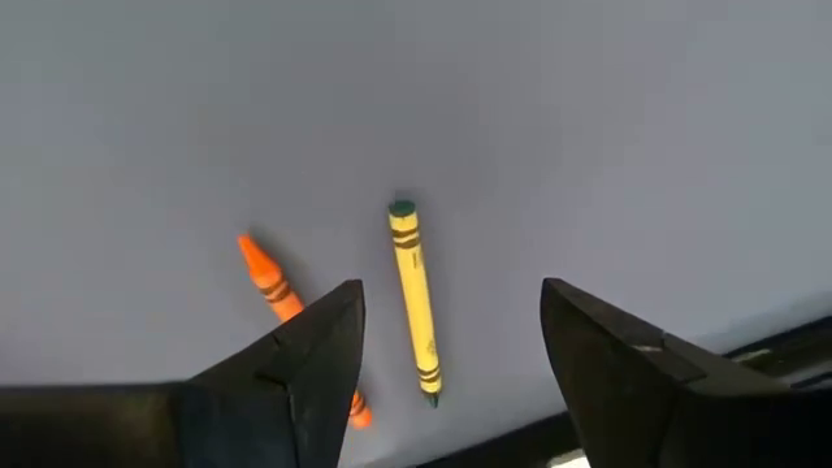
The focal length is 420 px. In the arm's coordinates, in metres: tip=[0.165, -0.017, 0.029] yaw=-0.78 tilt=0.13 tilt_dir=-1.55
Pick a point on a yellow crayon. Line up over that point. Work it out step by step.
Yellow crayon: at (403, 208)
Going straight down, the gripper lands at: (437, 244)
Gap right in the image ≈ -0.011 m
Gap up in the image ≈ 0.016 m
Image right, in the arm's axes = (cos(yaw), sin(yaw)) = (cos(-0.78), sin(-0.78)) = (0.711, -0.703)
Image up, in the arm's axes = (-sin(yaw), cos(yaw)) = (0.703, 0.711)
Move = gap right × image right + gap up × image up = -0.011 × (0.711, -0.703) + 0.016 × (0.703, 0.711) = (0.003, 0.019) m
Goal = tip + move = (0.165, -0.017) + (0.003, 0.019) = (0.168, 0.002) m
Distance to move = √(0.003² + 0.019²) = 0.019 m
Lined up to begin with (within 0.02 m)? 0.019 < 0.02, so yes
